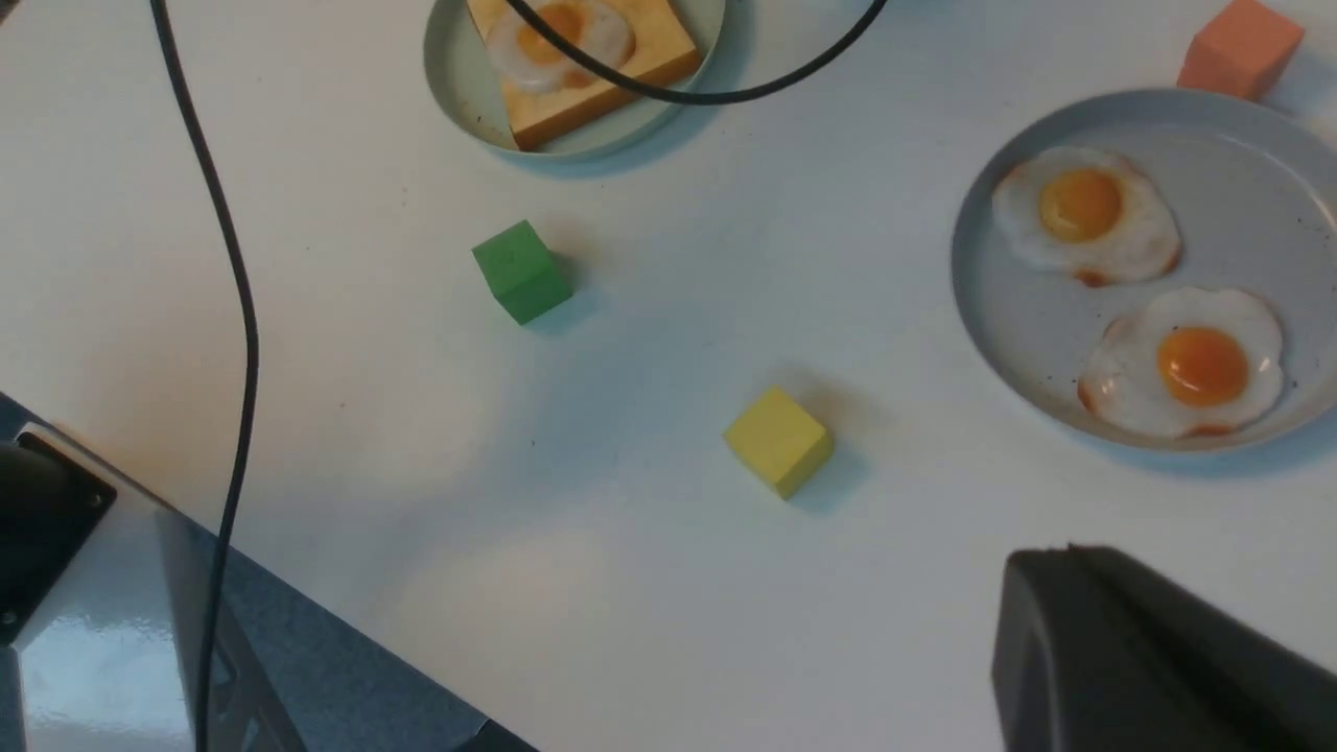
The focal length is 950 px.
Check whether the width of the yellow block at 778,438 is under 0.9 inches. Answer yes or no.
no
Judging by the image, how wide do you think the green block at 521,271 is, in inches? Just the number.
1.5
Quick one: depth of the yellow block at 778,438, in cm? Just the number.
43.0
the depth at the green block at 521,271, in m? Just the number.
0.485
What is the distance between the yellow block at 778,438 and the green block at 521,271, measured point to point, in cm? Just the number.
16.1
